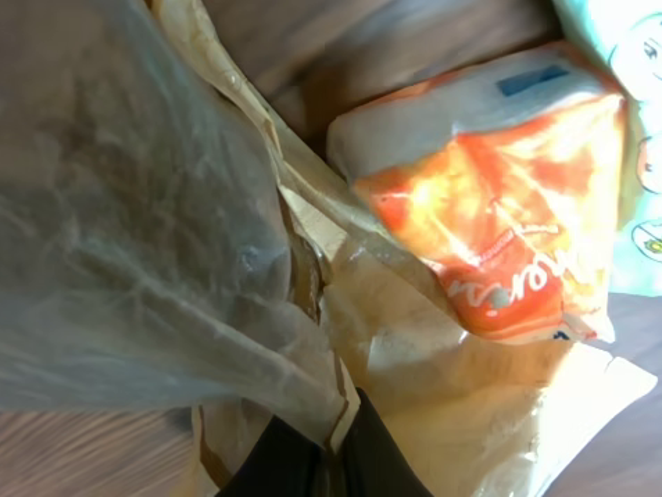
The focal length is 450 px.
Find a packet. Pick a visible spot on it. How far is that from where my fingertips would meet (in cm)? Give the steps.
Where the fingertips would meet: pixel (321, 408), depth ≈ 9.5 cm
Packet: pixel (498, 207), depth ≈ 9.0 cm
Ahead = object depth − fingertip depth = 9.0 − 9.5 = -0.5 cm
Right of the fingertips ≈ 3.5 cm
Down from the fingertips ≈ -4.2 cm
Distance = √(ahead² + right² + down²) = √((-0.5)² + 3.5² + (-4.2)²) = 5.5 cm
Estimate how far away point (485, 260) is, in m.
0.093
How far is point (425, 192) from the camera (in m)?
0.085
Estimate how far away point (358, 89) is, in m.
0.096
